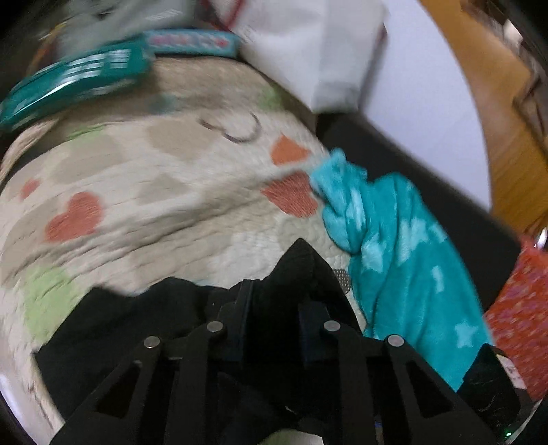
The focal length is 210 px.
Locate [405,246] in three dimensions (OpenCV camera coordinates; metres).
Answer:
(0.180, 0.022, 0.245)

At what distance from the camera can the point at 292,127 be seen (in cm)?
43.3

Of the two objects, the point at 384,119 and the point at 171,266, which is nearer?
the point at 171,266

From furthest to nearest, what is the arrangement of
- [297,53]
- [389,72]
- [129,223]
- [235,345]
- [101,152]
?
[389,72] → [297,53] → [101,152] → [129,223] → [235,345]

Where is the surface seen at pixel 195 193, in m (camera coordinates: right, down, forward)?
(-0.094, -0.044, 0.241)

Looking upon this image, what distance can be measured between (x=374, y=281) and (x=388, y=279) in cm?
2.1

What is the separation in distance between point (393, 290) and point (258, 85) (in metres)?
0.496

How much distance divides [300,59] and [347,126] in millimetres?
198

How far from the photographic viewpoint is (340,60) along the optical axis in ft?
1.039

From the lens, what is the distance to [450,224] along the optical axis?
1.080 ft

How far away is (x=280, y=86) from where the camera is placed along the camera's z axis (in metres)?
0.420

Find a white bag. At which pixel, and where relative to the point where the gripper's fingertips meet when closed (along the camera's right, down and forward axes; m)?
[315,51], offset (0.086, -0.392, 0.172)

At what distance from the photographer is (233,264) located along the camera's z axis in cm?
25.1

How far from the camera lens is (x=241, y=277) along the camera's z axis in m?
0.248

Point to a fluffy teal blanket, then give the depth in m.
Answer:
[411, 267], 0.237 m

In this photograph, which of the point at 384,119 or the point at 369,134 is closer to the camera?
the point at 369,134

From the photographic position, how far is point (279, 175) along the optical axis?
0.319 metres

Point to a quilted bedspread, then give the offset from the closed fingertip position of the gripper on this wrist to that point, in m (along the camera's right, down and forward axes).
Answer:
(154, 205), offset (-0.136, -0.063, 0.084)

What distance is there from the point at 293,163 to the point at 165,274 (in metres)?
0.258

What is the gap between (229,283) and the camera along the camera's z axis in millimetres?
239
